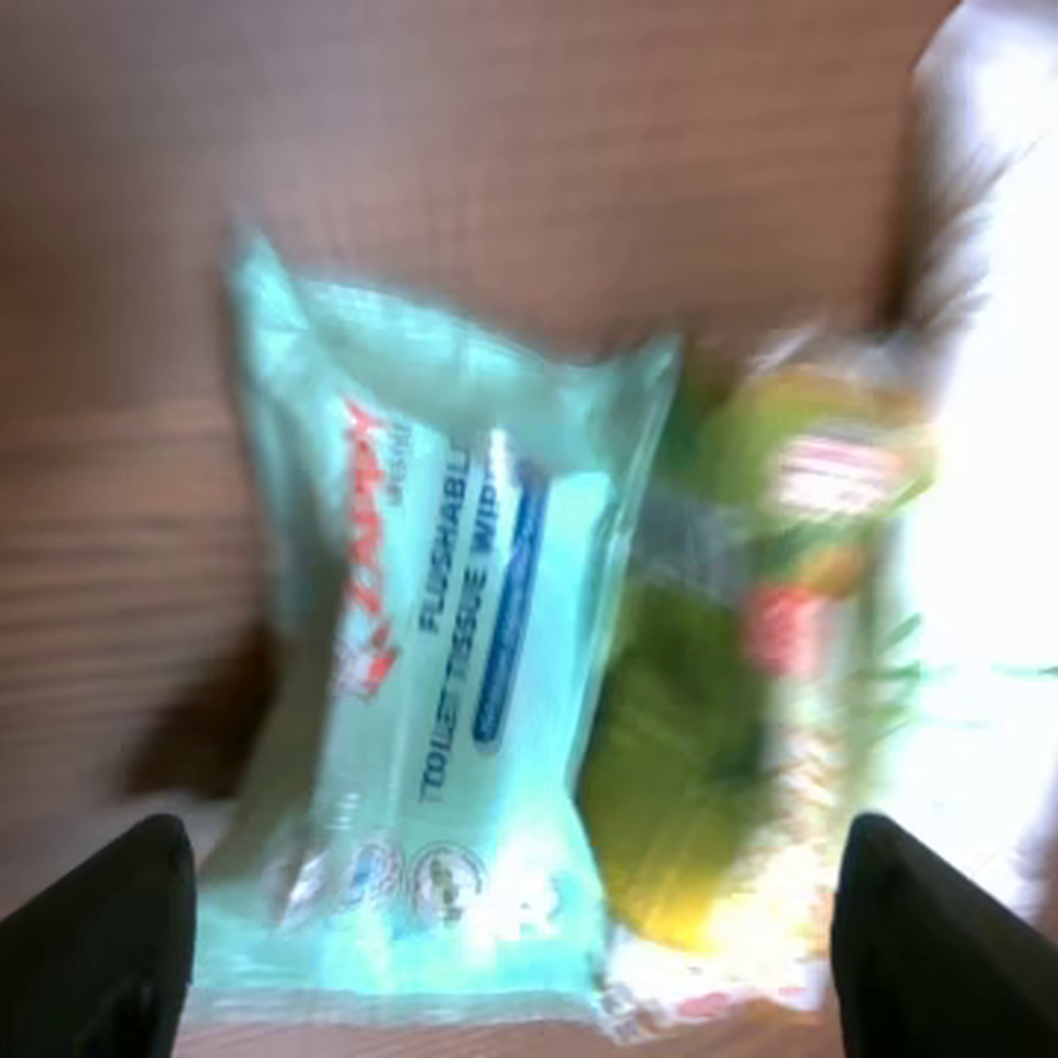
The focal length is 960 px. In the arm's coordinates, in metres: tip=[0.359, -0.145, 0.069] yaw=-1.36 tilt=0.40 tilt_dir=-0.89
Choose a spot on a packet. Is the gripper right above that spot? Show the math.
Packet: at (454, 454)
Going straight down, the gripper lands at: (376, 677)
Offset right in the image ≈ 0.013 m
Offset up in the image ≈ 0.031 m
Image right, in the arm's axes = (cos(yaw), sin(yaw)) = (cos(-1.36), sin(-1.36)) = (0.209, -0.978)
Image up, in the arm's axes = (-sin(yaw), cos(yaw)) = (0.978, 0.209)
Move = offset right · image right + offset up · image up = 0.013 · (0.209, -0.978) + 0.031 · (0.978, 0.209) = (0.033, -0.006) m
Goal = tip + move = (0.359, -0.145) + (0.033, -0.006) = (0.392, -0.151) m
Distance to move = √(0.033² + (-0.006)²) = 0.034 m
Lined up (within 0.02 m)? 0.034 ≥ 0.02, so no
